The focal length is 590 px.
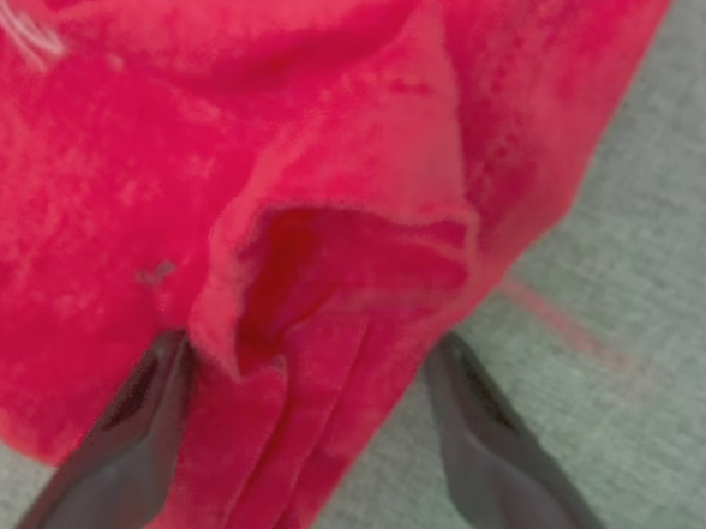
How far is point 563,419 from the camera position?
9.5cm

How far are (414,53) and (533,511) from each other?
6.1 cm

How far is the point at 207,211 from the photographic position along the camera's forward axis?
9.0 centimetres

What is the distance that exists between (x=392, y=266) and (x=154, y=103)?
0.043 m

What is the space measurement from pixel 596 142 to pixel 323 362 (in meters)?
0.051

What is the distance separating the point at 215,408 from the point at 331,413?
0.019 meters

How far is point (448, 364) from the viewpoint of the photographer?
9.1 cm

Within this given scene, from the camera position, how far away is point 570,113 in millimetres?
86

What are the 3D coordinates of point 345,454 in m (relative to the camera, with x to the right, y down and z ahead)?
(-0.001, 0.031, 0.095)

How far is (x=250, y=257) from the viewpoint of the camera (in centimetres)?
8.7

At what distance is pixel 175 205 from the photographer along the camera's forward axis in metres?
0.090

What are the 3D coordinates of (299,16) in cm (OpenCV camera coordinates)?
(-0.7, -3.3, 8.1)

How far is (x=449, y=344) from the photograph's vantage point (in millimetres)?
93

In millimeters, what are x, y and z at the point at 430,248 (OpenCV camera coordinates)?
(11, -2, 87)

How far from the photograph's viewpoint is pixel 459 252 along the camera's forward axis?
0.281 ft

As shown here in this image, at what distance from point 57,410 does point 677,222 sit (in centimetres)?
10.3

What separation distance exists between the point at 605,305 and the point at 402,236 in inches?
1.29

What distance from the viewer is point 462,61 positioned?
8.6 centimetres
